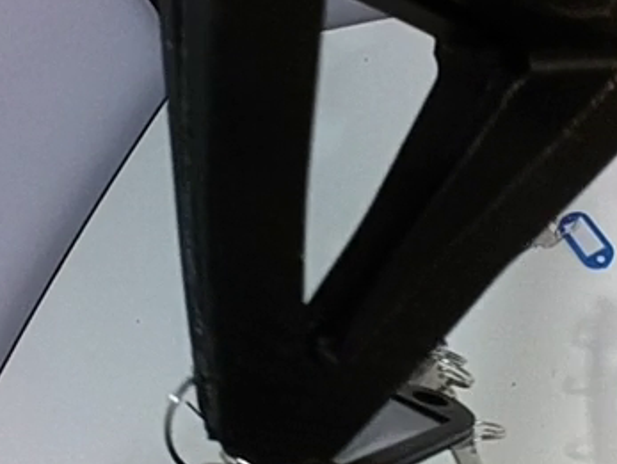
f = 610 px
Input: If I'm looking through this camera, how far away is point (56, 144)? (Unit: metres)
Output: Looks like 0.674 metres.
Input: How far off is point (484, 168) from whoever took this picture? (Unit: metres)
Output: It's 0.067 metres away.
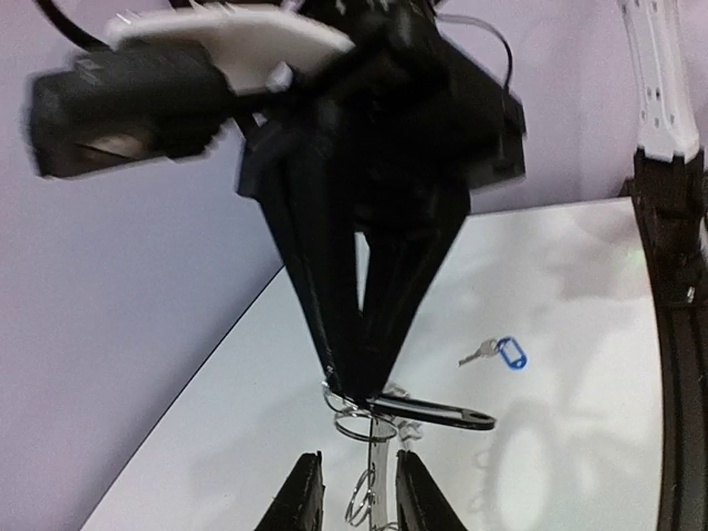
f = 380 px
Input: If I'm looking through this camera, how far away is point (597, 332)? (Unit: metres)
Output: Looks like 0.345 metres.
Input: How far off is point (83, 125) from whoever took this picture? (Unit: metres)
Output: It's 0.066 metres away.
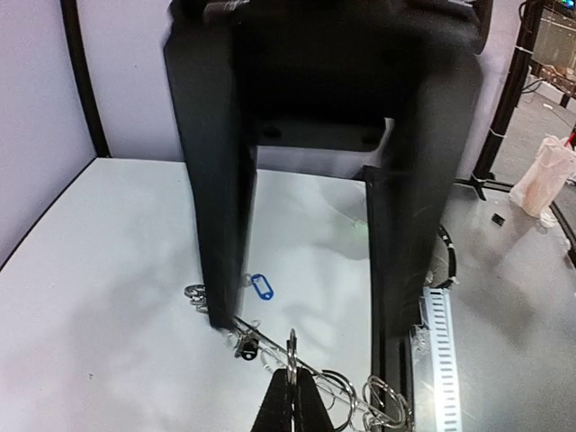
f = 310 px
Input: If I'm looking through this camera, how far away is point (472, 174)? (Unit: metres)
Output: Looks like 0.658 metres.
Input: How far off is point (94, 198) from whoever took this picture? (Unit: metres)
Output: It's 0.605 metres away.
